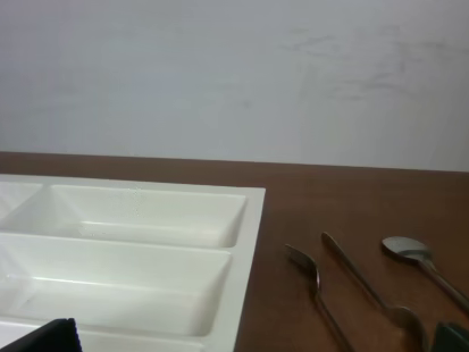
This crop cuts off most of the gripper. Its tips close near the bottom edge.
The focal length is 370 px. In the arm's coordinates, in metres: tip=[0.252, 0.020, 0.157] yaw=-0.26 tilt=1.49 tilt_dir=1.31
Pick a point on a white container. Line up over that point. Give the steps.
White container: at (25, 250)
Going straight down, the gripper lands: below the image
Gap right in the image ≈ -0.222 m
Gap up in the image ≈ 0.223 m
Image right, in the arm's axes = (cos(yaw), sin(yaw)) = (cos(-0.26), sin(-0.26)) = (0.966, -0.257)
Image up, in the arm's axes = (-sin(yaw), cos(yaw)) = (0.257, 0.966)
Move = gap right × image right + gap up × image up = -0.222 × (0.966, -0.257) + 0.223 × (0.257, 0.966) = (-0.157, 0.272) m
New position = tip + move = (0.252, 0.020) + (-0.157, 0.272) = (0.095, 0.292) m
Distance to move = √((-0.157)² + 0.272²) = 0.314 m
Already lined up (within 0.02 m)? 0.314 ≥ 0.02, so no
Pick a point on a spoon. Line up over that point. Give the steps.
Spoon: at (409, 250)
Going straight down, the gripper lands: below the image
Gap right in the image ≈ 0.172 m
Gap up in the image ≈ 0.261 m
Image right, in the arm's axes = (cos(yaw), sin(yaw)) = (cos(-0.26), sin(-0.26)) = (0.966, -0.257)
Image up, in the arm's axes = (-sin(yaw), cos(yaw)) = (0.257, 0.966)
Move = gap right × image right + gap up × image up = 0.172 × (0.966, -0.257) + 0.261 × (0.257, 0.966) = (0.233, 0.208) m
New position = tip + move = (0.252, 0.020) + (0.233, 0.208) = (0.485, 0.228) m
Distance to move = √(0.233² + 0.208²) = 0.312 m
Already lined up (within 0.02 m)? 0.312 ≥ 0.02, so no
